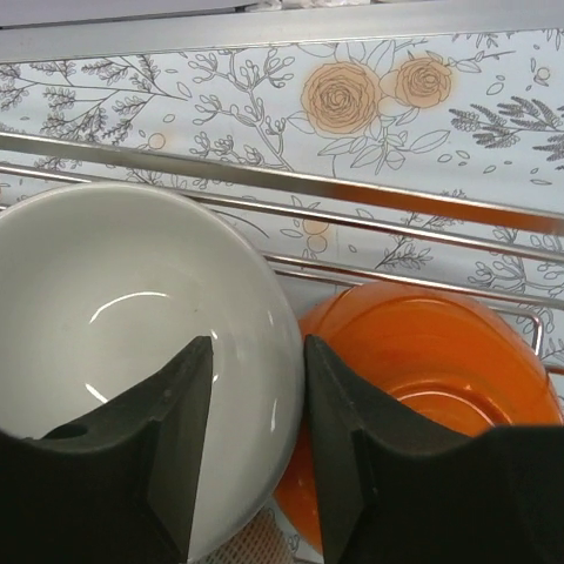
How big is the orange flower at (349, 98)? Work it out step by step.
True size: about 3.9 cm
Endpoints: (301, 98), (380, 98)
Size in the image = 380 - 301 = 79 px
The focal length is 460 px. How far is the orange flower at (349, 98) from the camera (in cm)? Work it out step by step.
Distance from the camera = focal length * true size / size in the image = 460 * 3.9 / 79 = 22.7 cm
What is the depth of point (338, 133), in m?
0.229
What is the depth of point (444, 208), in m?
0.116
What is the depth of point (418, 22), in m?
0.240
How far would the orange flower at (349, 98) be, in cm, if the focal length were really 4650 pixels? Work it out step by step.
Distance from the camera = focal length * true size / size in the image = 4650 * 3.9 / 79 = 229.6 cm
